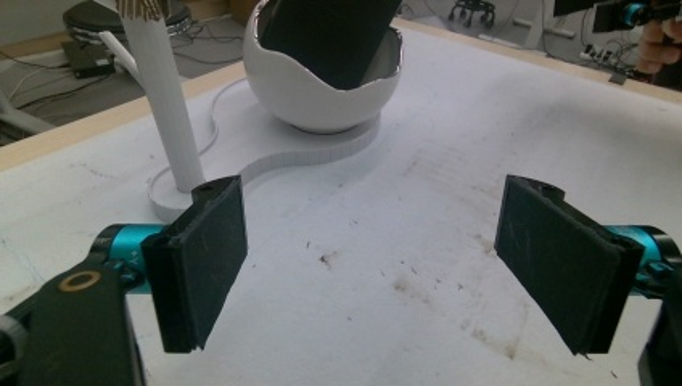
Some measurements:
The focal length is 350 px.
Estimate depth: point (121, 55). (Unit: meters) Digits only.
0.210
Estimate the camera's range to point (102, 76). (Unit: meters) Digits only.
1.749
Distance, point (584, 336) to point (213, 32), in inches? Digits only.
102.9
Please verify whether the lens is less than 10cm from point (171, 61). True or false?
false
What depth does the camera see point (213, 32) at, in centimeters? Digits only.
227.8
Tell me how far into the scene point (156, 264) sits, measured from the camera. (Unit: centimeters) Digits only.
6.9
